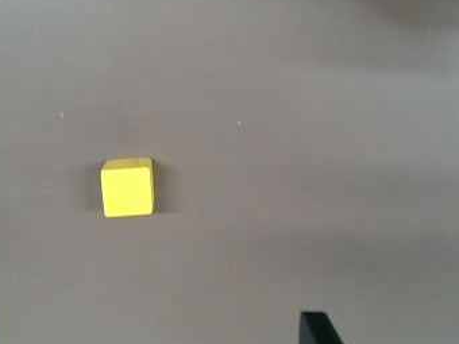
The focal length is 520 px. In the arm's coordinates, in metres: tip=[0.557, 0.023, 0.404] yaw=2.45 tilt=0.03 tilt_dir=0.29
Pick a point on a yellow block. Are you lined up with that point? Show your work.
Yellow block: pixel (126, 178)
Where the gripper would land: (178, 136)
Offset right in the picture ~ -0.052 m
Offset up in the picture ~ -0.035 m
Picture right, in the arm's axes = (cos(yaw), sin(yaw)) = (cos(2.45), sin(2.45)) = (-0.770, 0.638)
Picture up, in the arm's axes = (-sin(yaw), cos(yaw)) = (-0.638, -0.770)
Move = offset right * picture right + offset up * picture up = -0.052 * (-0.770, 0.638) + (-0.035) * (-0.638, -0.770) = (0.062, -0.006) m
New position = tip + move = (0.557, 0.023) + (0.062, -0.006) = (0.619, 0.017) m
Length of the move = sqrt(0.062**2 + (-0.006)**2) = 0.062 m
Lined up (within 0.02 m)? 0.062 >= 0.02, so no
